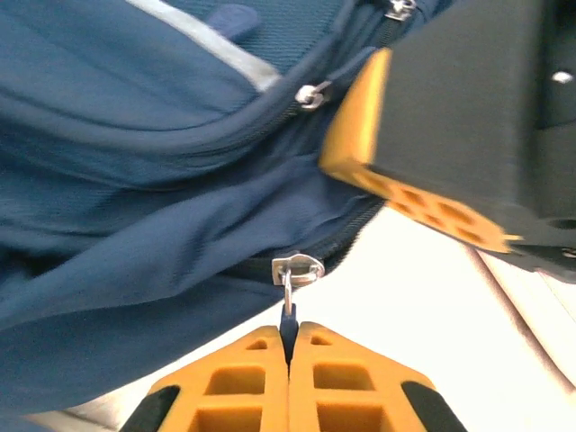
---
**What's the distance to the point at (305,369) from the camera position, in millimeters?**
68

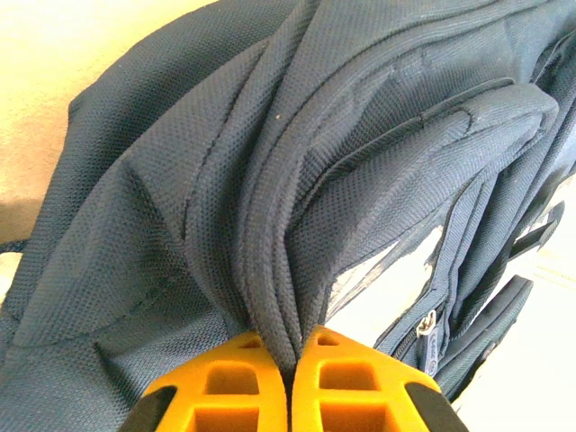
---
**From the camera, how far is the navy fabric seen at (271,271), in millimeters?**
76

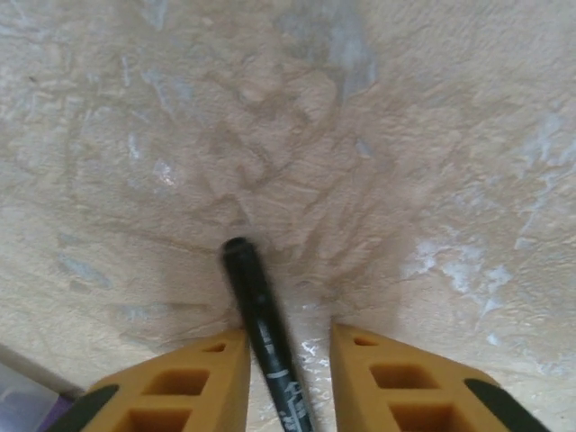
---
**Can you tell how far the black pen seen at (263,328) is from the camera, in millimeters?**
82

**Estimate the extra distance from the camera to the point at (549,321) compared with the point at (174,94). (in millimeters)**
23

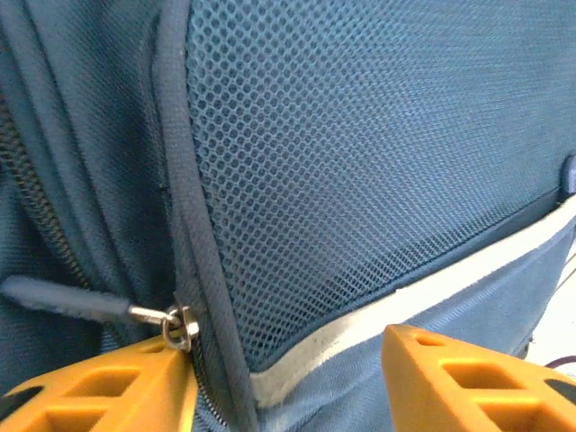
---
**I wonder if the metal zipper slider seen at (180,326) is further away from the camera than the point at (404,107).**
no

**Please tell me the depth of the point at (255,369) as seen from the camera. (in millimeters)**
80

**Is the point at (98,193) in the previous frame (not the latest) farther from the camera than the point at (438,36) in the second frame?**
no

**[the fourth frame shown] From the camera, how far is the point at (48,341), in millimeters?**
77

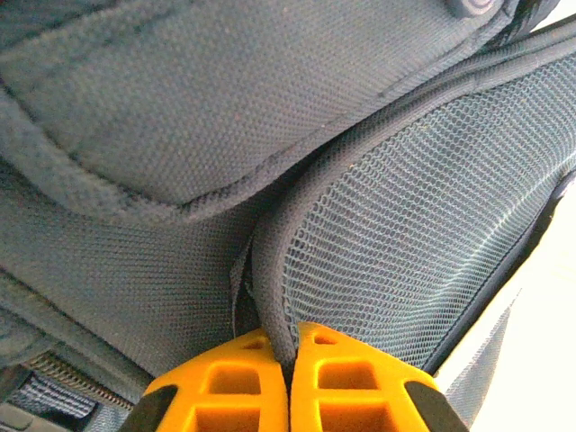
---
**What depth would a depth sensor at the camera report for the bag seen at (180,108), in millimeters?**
53

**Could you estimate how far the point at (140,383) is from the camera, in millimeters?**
86

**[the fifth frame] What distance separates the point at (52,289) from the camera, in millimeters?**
65

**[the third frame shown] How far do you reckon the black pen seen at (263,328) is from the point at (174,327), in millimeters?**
25

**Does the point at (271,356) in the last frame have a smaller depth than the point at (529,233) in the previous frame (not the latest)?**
yes

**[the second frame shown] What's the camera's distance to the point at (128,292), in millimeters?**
92

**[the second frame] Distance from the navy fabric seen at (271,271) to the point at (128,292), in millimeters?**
42

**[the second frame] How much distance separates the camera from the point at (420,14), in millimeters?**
91

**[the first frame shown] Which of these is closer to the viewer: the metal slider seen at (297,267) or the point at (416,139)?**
point at (416,139)

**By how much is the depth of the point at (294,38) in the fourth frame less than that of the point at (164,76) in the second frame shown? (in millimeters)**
27

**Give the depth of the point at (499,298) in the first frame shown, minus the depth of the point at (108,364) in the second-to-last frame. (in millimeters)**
161

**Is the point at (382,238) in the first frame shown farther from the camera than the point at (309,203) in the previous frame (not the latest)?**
yes

